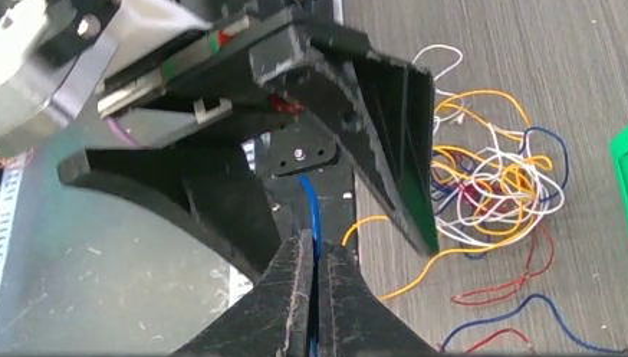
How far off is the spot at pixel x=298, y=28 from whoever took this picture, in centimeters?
19.3 cm

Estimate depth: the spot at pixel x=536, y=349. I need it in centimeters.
41.6 cm

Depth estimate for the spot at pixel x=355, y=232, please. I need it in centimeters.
52.3 cm

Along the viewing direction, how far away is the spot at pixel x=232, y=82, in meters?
0.227 m

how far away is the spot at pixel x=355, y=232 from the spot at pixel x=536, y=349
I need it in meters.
0.172 m

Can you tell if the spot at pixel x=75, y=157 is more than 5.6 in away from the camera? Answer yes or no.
yes

